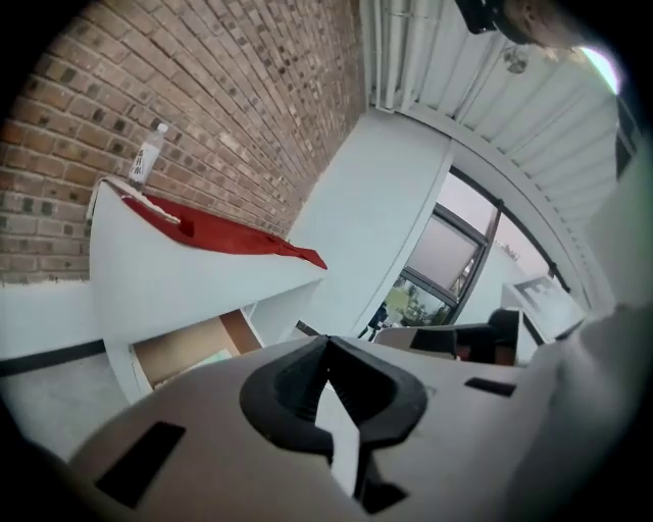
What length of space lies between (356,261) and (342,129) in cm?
138.2

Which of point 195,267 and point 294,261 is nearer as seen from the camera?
point 195,267

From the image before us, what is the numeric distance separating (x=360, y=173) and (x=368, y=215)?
469mm

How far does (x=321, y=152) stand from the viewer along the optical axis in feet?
4.158

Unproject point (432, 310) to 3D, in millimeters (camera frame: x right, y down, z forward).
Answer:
(1291, 612, 1603)

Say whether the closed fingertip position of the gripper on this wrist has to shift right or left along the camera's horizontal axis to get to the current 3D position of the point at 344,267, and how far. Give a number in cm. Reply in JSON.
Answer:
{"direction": "right", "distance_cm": 17.1}

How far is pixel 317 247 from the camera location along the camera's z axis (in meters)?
1.510

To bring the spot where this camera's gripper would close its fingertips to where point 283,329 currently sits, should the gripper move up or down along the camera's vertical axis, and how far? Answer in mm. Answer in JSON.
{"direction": "down", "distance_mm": 402}

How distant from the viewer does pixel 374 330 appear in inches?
54.91

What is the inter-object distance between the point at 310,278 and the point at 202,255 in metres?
0.400

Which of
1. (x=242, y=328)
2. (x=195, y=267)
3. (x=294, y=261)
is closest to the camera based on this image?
(x=195, y=267)

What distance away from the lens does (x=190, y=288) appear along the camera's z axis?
17.2 centimetres

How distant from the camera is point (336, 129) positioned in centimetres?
122.8

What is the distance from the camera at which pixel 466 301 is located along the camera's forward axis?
1416 millimetres

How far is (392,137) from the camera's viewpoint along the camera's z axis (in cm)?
140.8

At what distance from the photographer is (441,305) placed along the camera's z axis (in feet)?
5.180

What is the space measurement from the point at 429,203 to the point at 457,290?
114.8 cm

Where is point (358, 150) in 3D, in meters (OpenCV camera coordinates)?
(0.364, -1.213, 1.467)

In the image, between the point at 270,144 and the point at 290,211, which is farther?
the point at 290,211

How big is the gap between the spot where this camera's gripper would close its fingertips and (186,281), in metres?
0.220

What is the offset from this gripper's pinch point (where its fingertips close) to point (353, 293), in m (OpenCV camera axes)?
(0.259, 0.262, 1.327)

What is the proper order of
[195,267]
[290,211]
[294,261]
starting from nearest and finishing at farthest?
[195,267] < [294,261] < [290,211]

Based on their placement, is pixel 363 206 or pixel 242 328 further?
pixel 363 206

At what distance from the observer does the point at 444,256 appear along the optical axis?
1592mm

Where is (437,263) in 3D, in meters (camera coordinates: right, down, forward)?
(1.332, 0.041, 1.605)

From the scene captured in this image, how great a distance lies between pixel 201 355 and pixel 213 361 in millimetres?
34

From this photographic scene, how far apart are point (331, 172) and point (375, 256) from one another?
99.5 cm
